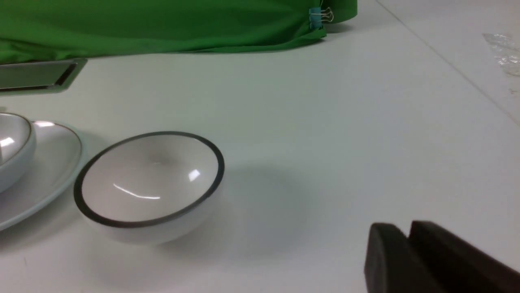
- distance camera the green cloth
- It's 0.594 m away.
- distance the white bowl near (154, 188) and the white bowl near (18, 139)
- About 0.152 m.
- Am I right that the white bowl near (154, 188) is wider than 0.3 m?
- No
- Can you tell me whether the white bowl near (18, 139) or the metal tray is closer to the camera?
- Closer: the white bowl
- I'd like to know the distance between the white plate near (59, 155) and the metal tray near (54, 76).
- Estimated: 0.236 m.
